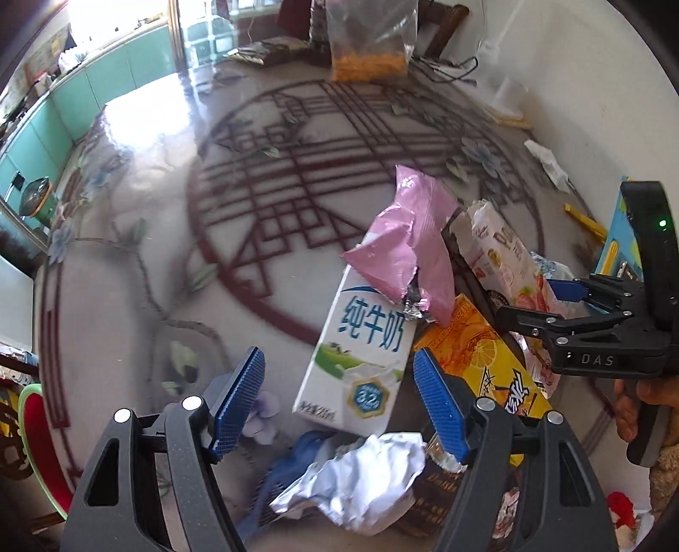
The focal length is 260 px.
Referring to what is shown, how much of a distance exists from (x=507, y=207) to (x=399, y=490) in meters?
0.313

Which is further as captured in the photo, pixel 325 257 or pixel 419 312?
pixel 325 257

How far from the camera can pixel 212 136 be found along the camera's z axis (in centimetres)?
24.5

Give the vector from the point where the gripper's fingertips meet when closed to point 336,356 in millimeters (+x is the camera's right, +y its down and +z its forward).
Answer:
(-2, 3, 6)

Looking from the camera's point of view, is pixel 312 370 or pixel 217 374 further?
pixel 217 374

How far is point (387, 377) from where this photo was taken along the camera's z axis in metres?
0.137

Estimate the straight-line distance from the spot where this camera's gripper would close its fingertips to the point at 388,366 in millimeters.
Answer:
30

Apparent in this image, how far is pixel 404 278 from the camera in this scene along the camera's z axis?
0.144 m

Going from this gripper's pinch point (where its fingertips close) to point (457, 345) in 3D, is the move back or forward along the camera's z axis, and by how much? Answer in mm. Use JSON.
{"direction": "forward", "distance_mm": 20}

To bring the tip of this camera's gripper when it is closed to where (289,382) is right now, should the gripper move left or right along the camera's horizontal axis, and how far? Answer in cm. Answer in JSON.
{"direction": "left", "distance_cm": 3.4}

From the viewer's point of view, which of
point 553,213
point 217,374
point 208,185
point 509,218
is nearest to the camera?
point 217,374

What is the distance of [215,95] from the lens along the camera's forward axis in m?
0.284

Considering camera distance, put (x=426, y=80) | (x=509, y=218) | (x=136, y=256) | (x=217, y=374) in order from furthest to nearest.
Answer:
(x=426, y=80) → (x=509, y=218) → (x=136, y=256) → (x=217, y=374)

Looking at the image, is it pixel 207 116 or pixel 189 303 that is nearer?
pixel 189 303

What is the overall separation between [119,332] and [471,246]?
307 millimetres

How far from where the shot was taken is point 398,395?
0.171 metres

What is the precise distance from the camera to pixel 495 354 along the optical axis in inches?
5.95

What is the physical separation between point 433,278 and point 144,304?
0.216 metres

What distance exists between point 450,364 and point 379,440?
0.209ft

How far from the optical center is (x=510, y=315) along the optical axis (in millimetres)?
156

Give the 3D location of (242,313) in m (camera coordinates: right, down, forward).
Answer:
(-0.070, 0.019, 0.178)

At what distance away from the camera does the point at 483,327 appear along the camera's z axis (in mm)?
157

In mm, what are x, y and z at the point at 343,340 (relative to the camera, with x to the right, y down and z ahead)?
(2, 30, 141)

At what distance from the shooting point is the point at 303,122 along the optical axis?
0.267 m

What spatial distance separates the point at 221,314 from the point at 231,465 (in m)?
0.110

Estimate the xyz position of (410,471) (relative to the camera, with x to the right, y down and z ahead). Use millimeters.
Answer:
(35, 91, 102)

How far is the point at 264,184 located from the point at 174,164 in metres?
0.119
